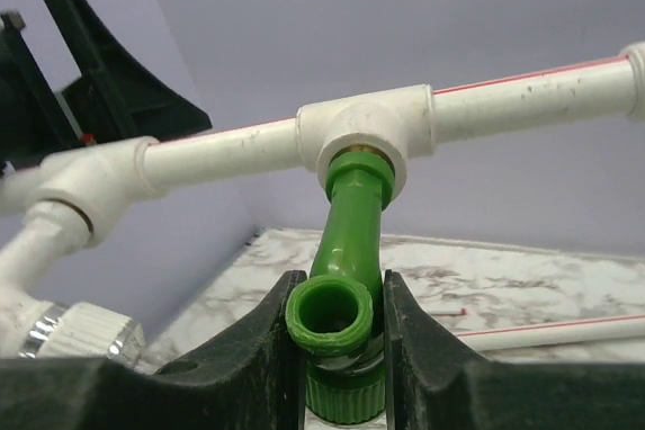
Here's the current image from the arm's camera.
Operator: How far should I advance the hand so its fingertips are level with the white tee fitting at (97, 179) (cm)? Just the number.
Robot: 7.7
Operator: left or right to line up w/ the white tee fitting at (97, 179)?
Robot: left
